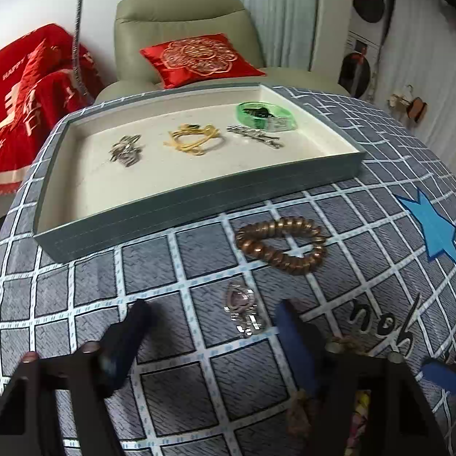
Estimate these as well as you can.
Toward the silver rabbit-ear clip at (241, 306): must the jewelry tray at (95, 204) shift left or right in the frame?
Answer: right
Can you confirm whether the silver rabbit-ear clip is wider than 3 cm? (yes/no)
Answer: no
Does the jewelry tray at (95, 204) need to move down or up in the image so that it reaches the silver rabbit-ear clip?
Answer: down
